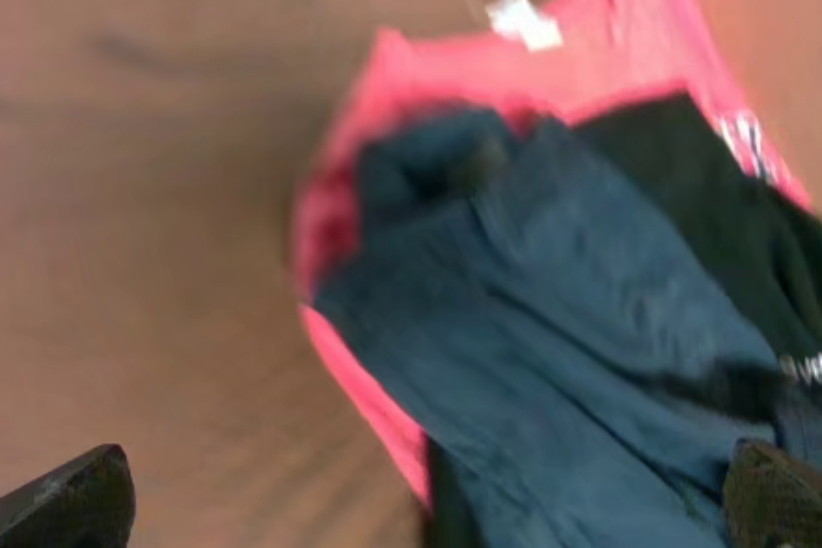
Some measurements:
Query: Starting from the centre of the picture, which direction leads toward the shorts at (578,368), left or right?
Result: right
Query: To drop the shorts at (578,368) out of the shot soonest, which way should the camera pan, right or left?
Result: left
